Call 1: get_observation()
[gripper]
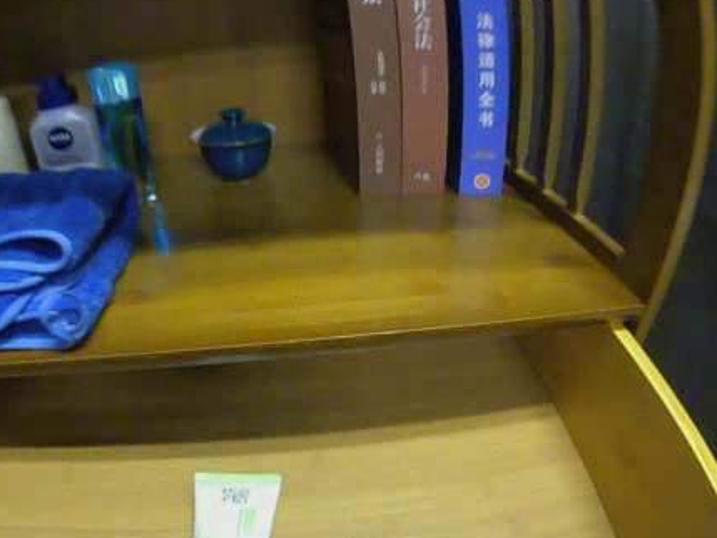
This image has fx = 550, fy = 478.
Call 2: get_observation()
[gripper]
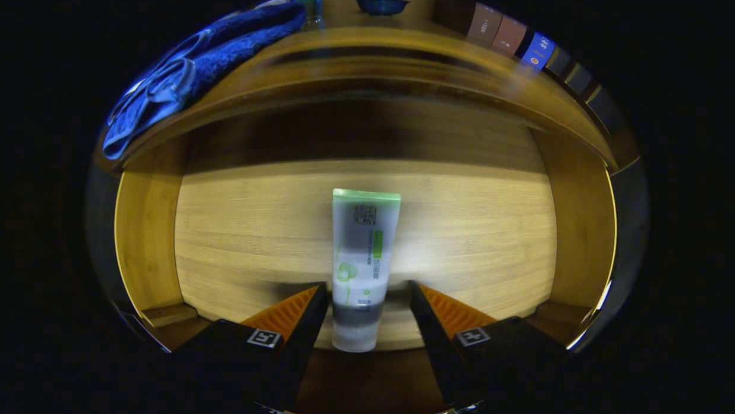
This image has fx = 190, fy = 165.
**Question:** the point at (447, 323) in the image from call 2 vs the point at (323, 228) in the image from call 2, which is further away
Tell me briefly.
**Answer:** Probably the point at (323, 228) in the image from call 2.

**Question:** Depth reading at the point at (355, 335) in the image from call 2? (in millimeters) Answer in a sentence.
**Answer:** It's roughly 119 millimeters from the lens.

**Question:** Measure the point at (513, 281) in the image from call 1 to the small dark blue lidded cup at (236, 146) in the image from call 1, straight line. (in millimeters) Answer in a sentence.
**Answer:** That's roughly 256 millimeters.

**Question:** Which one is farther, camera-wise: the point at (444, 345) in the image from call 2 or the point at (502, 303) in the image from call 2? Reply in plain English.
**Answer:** The point at (502, 303) in the image from call 2, by depth.

